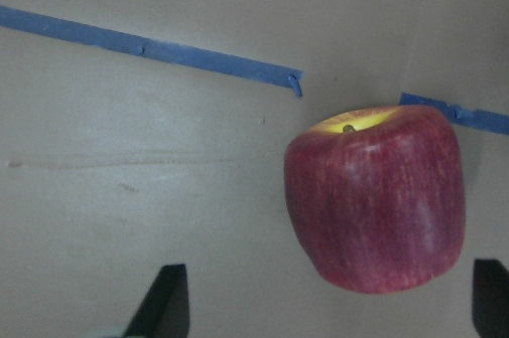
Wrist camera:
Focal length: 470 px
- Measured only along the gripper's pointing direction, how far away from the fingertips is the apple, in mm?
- 11 millimeters
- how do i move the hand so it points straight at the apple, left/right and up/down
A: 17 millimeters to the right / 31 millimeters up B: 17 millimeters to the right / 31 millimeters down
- A
